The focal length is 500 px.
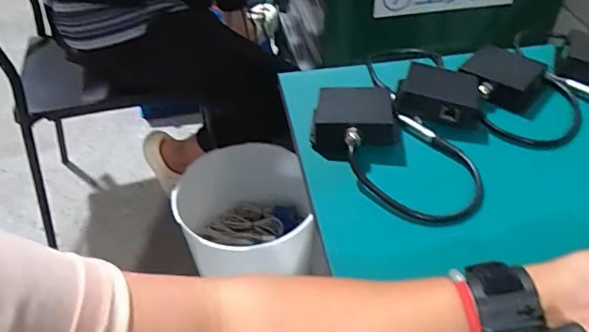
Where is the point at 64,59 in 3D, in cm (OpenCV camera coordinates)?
(-55.1, -25.5, 120.9)

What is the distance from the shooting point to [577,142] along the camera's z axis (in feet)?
1.54

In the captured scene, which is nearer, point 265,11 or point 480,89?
point 480,89

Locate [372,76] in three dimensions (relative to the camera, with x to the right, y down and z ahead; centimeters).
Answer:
(8.8, -10.1, 57.1)

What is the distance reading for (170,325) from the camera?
27.1 cm

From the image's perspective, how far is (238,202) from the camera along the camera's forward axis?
3.978ft

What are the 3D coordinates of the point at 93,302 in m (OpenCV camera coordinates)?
(-0.097, 0.066, 0.243)

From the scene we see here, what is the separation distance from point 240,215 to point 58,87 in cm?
50.7

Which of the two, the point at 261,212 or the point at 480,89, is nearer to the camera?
the point at 480,89

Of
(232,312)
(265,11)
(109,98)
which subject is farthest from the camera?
(265,11)

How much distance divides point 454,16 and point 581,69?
0.50 metres

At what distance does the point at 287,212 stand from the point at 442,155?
75.1 cm

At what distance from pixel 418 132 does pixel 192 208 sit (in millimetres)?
869

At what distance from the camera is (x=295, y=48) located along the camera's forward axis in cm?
144.5

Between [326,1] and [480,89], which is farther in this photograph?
[326,1]

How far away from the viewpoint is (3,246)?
9.20 inches

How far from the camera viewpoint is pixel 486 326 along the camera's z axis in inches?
11.32

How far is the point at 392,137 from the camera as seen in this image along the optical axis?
46.0cm

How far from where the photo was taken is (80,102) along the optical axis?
1107 mm

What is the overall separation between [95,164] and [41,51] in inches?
19.78

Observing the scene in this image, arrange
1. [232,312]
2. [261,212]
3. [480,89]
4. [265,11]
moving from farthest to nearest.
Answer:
[265,11] > [261,212] > [480,89] > [232,312]

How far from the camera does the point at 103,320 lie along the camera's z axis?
0.24m

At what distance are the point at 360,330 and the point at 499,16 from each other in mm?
909
